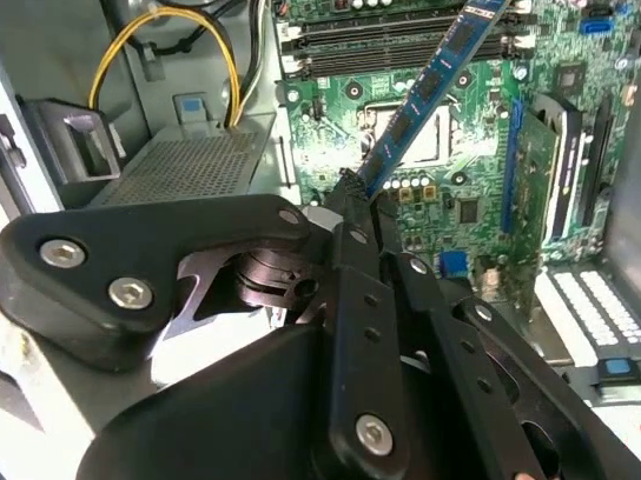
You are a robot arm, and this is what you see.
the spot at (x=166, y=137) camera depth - 32.9 cm.
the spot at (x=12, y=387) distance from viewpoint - 8.1 cm.
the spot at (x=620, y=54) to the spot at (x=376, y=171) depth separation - 14.2 cm.
